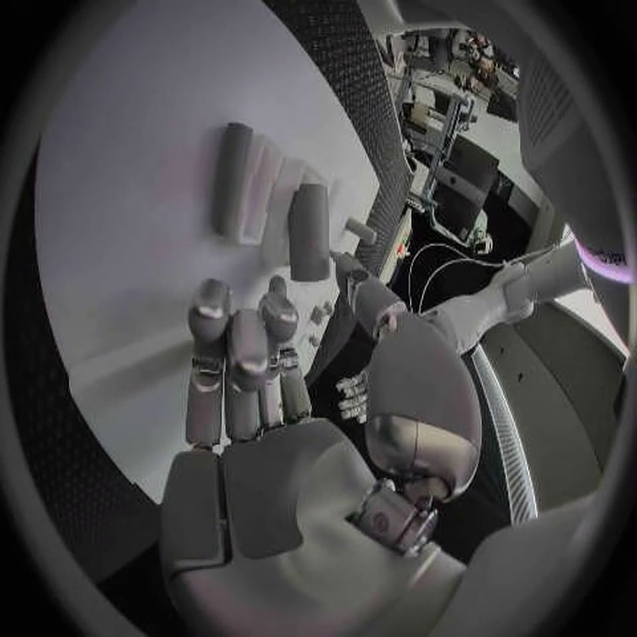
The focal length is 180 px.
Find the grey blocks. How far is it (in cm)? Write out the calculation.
Position in the image: (309, 227)
Edges: (288, 232), (328, 231)
Size in the image = √((328 - 288)² + (232 - 231)²) = 40 px
Physical size ≈ 3.0 cm
Depth = focal length × physical size / size in the image = 180 × 3.0 / 40 = 13.5 cm
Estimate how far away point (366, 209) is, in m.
0.285
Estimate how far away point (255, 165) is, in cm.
8.7
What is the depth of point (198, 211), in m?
0.083
